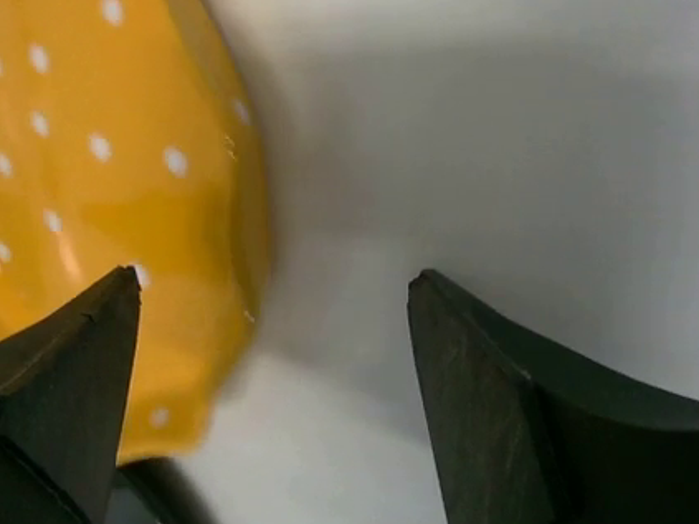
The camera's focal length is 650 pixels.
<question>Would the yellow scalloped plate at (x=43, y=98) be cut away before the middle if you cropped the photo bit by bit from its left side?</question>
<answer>Yes.</answer>
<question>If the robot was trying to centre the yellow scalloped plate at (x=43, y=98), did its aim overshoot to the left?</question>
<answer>No.</answer>
